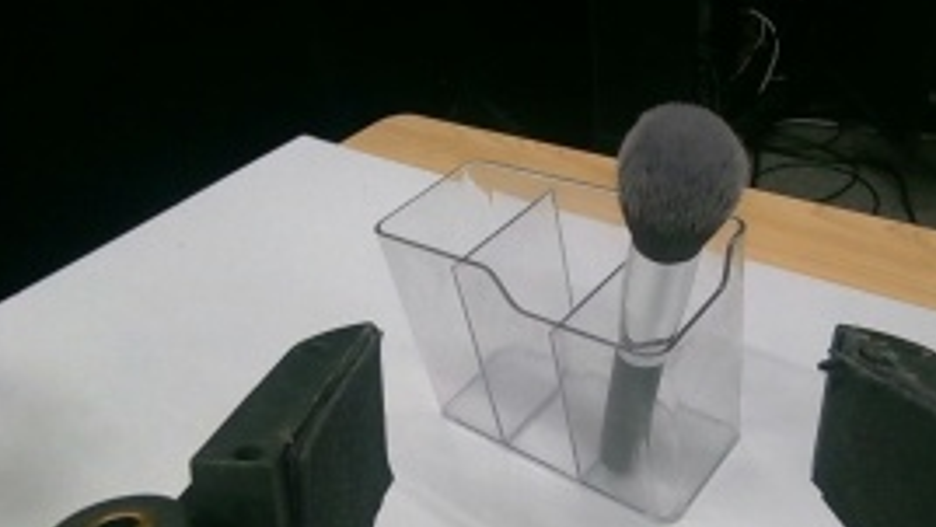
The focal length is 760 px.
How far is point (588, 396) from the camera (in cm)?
26.5
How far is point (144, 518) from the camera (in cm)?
6.8
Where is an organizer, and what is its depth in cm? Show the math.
Location: (504, 246)
Opposite edges: (400, 296), (739, 381)
Apparent span = √((739 - 400)² + (381 - 296)²) = 349 px
Actual span ≈ 13.6 cm
Distance from the camera = focal length × actual span / apparent span = 760 × 13.6 / 349 = 29.6 cm
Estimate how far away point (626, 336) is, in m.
0.24
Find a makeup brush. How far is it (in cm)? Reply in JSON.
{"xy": [682, 158], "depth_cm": 17.4}
